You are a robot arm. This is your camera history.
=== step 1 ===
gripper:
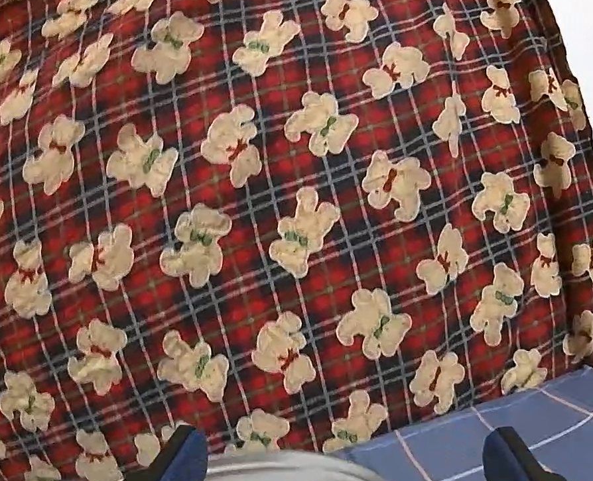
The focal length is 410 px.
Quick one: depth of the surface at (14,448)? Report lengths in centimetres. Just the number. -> 34.1
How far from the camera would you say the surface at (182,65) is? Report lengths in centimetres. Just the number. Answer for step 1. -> 38.7
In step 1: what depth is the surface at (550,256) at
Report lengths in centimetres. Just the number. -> 42.3
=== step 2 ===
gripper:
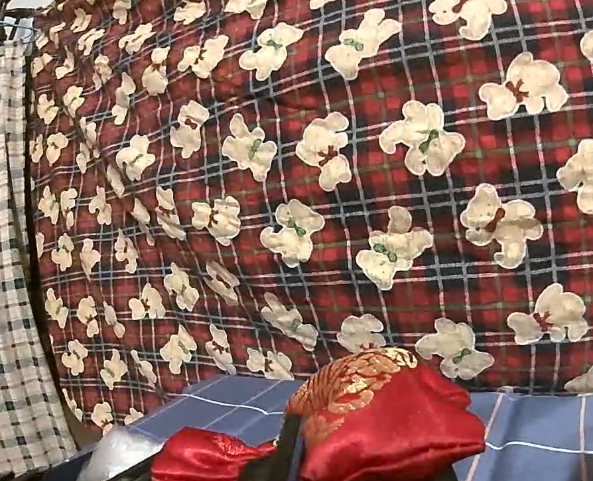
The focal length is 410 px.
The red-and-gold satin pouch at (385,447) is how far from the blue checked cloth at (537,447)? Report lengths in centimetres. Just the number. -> 26.7
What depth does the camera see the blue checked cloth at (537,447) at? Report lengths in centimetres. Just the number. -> 24.9
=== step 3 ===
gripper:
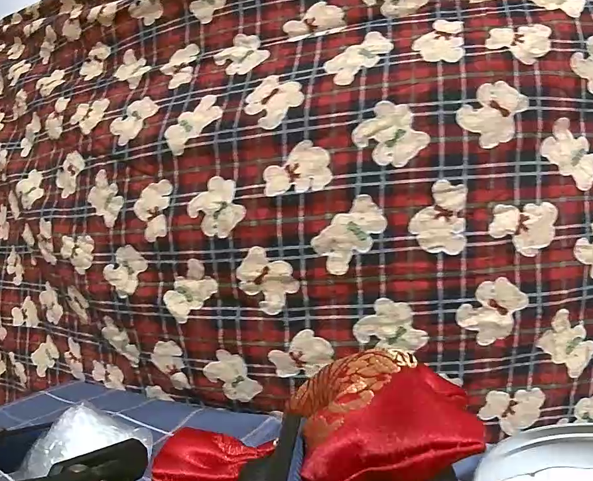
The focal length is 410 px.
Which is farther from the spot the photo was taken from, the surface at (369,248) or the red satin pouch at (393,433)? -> surface at (369,248)
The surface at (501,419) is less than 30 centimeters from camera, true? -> no
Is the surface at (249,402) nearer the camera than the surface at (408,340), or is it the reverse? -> surface at (408,340)
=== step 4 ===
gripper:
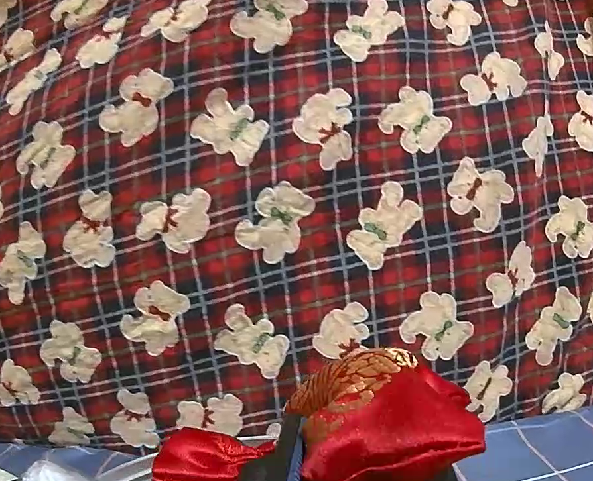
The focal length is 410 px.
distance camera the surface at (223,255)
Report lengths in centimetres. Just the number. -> 38.2
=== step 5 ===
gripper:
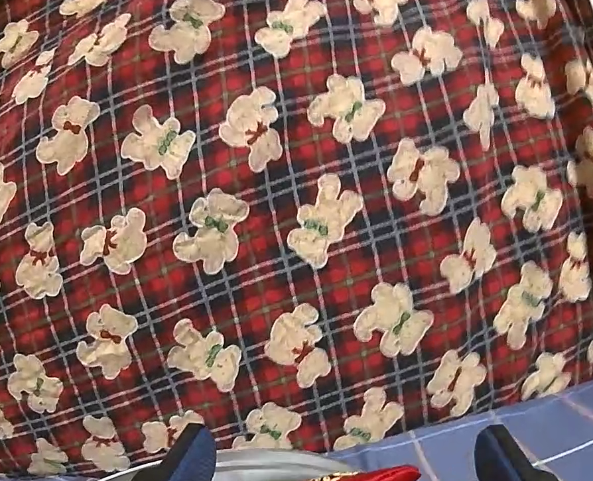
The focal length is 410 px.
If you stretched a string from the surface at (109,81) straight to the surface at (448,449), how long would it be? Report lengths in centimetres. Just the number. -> 48.4
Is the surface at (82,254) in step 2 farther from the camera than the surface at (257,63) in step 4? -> yes
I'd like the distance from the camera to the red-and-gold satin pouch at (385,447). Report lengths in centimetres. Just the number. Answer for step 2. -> 7.9
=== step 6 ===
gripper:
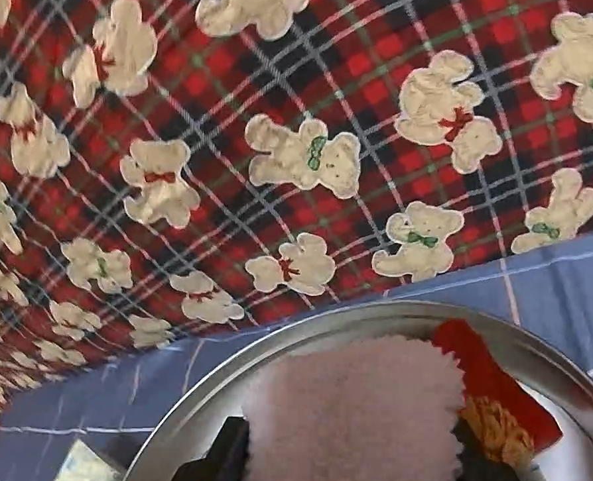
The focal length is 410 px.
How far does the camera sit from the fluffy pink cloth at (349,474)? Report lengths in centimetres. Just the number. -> 8.7
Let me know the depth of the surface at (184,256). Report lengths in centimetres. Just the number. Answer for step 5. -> 36.9
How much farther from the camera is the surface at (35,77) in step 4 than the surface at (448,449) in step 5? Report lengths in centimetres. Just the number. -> 5.6
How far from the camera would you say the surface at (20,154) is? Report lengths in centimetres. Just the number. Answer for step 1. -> 35.2
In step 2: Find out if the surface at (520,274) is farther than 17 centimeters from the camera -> yes
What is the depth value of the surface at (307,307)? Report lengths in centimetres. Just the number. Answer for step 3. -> 44.3
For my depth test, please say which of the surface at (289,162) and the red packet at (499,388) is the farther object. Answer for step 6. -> surface at (289,162)
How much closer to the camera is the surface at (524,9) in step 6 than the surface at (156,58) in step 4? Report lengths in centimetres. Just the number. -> 19.4
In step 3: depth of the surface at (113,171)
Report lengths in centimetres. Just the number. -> 53.3
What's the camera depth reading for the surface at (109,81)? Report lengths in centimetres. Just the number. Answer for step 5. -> 35.4
